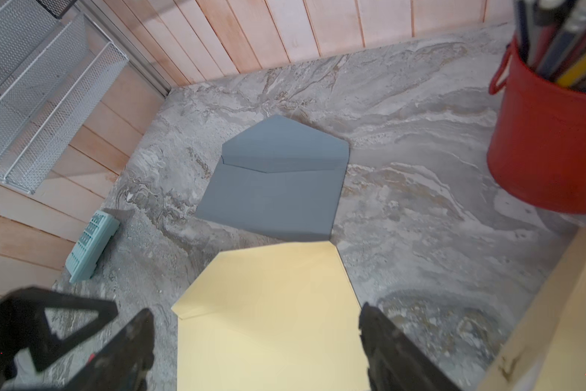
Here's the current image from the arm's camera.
(1) Determine the left-right offset of the yellow envelope seen at <268, 311> from the fingertips. I need it in millimeters.
Solution: 7 millimeters to the right
(2) Give the along-axis distance from the fingertip plane to the grey envelope seen at <273, 189>. I need it in millimeters.
Solution: 247 millimeters
(3) Sideways move to line up with the grey envelope seen at <273, 189>, please. I need it in millimeters.
Solution: 15 millimeters to the right
